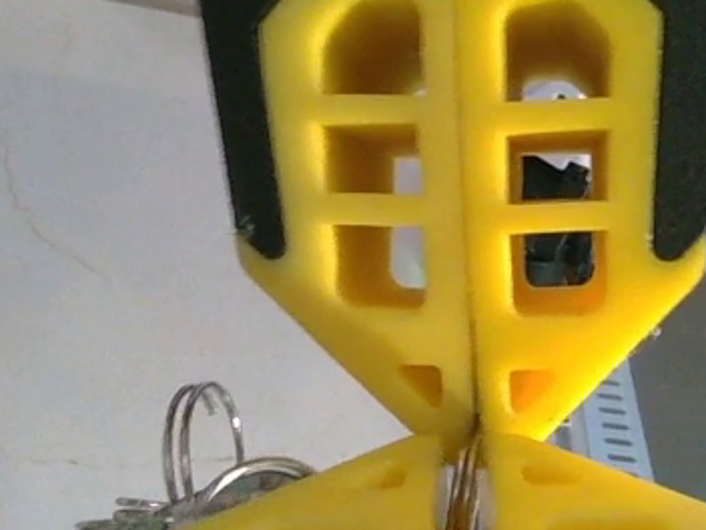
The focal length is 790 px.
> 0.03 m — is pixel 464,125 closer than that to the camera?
No.
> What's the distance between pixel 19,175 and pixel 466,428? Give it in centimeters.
53.4 cm.
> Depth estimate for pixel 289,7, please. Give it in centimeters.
7.5 cm.
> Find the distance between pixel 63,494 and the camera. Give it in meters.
0.420 m.
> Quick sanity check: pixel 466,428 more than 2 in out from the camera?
Yes.
